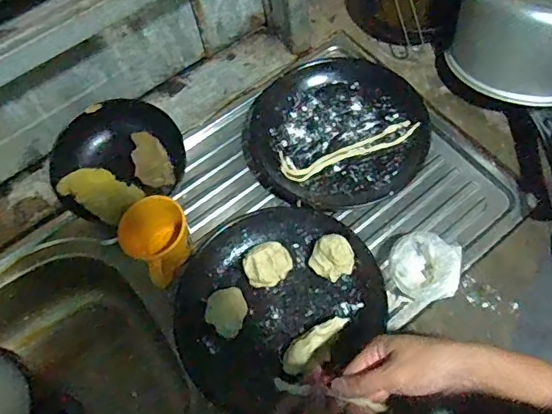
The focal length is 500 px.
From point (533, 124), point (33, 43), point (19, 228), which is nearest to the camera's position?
point (33, 43)

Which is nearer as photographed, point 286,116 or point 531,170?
point 531,170

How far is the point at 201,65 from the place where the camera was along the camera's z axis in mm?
820

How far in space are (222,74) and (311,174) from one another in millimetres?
240

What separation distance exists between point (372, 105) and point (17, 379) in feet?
2.12

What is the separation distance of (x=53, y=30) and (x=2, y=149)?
0.24 meters

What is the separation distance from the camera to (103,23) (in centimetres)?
55.9

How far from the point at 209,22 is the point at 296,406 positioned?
1.849ft

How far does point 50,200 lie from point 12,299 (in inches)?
5.99

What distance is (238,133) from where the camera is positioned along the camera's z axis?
76.8 centimetres

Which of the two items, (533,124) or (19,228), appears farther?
(19,228)

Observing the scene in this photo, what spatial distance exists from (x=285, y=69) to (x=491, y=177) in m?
0.37

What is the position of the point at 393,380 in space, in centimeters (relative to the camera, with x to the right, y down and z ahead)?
(10.4, 14.9, 44.4)

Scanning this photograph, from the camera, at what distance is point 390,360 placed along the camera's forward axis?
0.45 metres

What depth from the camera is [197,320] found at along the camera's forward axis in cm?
62.9

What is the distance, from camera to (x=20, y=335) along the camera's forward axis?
2.533 feet

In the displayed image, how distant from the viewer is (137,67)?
0.74 meters

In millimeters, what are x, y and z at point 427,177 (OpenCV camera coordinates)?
(221, -43, 707)

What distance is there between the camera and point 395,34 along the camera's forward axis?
31.71 inches

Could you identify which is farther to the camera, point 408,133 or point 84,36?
point 408,133

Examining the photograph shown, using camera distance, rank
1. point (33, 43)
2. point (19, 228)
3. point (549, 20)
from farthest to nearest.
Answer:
point (19, 228) → point (549, 20) → point (33, 43)

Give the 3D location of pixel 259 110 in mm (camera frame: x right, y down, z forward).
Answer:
(-24, -152, 773)

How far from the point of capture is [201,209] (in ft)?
2.45
